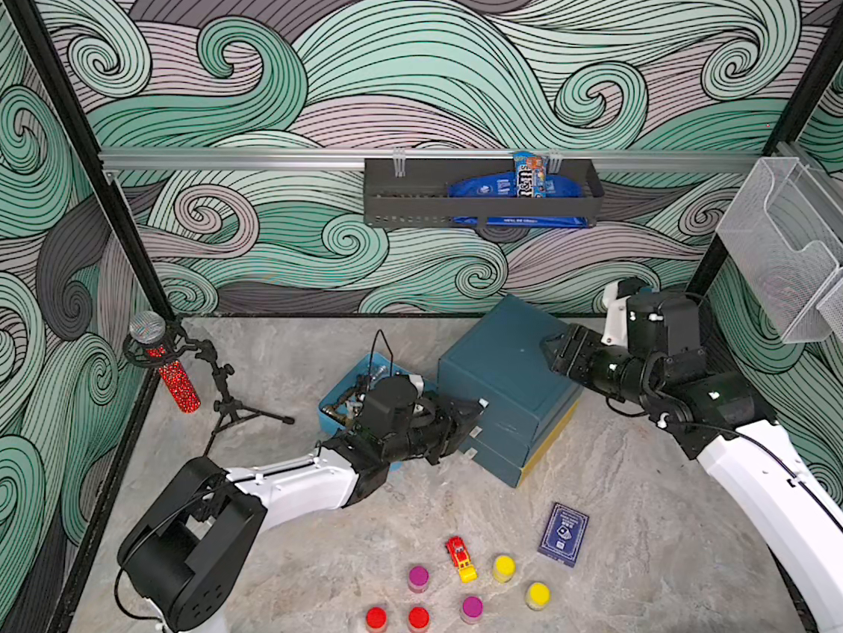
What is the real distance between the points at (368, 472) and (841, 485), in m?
0.740
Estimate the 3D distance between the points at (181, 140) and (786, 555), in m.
1.039
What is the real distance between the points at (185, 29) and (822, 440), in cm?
118.9
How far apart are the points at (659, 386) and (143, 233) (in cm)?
100.5
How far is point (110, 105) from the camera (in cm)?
90.8
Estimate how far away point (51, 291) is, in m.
0.879
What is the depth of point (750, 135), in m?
0.958
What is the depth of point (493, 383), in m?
0.834
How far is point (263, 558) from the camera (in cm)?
88.0
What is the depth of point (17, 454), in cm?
79.7
